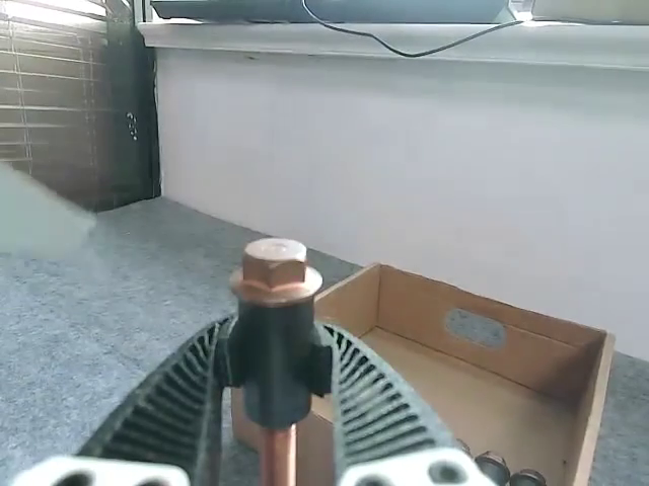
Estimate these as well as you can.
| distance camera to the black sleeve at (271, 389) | 0.112 m |
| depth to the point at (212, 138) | 0.659 m |
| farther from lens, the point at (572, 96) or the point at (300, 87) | the point at (300, 87) |
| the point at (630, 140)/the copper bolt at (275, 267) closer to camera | the copper bolt at (275, 267) |
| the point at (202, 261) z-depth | 0.554 m |
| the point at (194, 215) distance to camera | 0.723 m |
